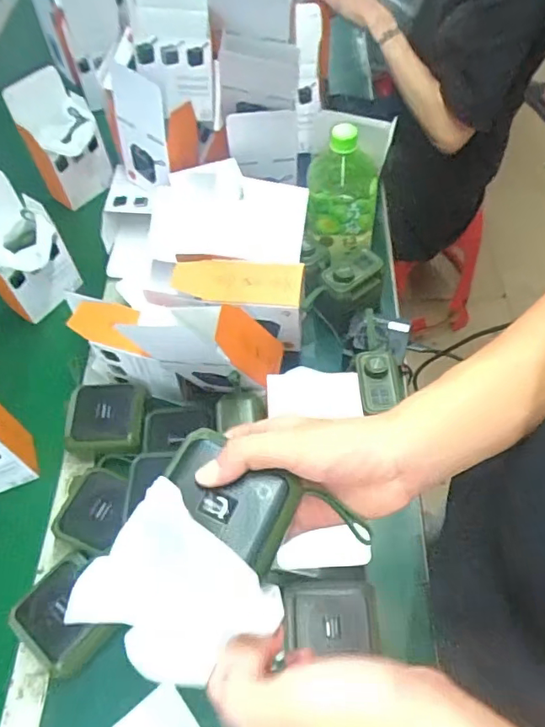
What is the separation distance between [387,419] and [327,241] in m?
0.45

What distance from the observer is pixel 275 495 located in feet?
1.10

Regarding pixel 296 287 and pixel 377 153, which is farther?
pixel 377 153

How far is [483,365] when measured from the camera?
1.131 feet

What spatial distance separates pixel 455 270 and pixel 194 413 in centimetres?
135.7

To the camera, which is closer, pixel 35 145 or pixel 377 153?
pixel 377 153

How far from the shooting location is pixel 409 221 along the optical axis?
1219mm

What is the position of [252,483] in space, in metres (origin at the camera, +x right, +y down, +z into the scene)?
(-0.013, 0.076, 0.336)

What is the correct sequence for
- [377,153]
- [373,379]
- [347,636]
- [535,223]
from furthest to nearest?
[535,223] > [377,153] > [373,379] > [347,636]

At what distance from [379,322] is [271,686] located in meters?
0.50

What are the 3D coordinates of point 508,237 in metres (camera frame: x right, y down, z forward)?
(0.877, -0.465, 1.983)

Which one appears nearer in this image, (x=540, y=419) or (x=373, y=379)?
(x=540, y=419)

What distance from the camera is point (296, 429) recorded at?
1.115 feet

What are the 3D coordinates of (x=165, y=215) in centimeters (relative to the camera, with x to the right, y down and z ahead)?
(-16.4, -22.6, 81.7)

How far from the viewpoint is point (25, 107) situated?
792 millimetres

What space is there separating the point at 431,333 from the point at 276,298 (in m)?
1.09

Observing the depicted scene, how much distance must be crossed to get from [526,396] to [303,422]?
141 millimetres

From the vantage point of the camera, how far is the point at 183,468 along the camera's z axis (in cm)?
34.3

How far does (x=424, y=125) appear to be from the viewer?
0.99m

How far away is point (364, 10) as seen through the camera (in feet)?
2.97

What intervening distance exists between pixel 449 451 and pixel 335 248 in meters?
0.46

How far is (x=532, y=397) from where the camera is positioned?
1.087 feet

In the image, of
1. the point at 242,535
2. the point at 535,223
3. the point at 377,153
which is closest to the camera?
the point at 242,535
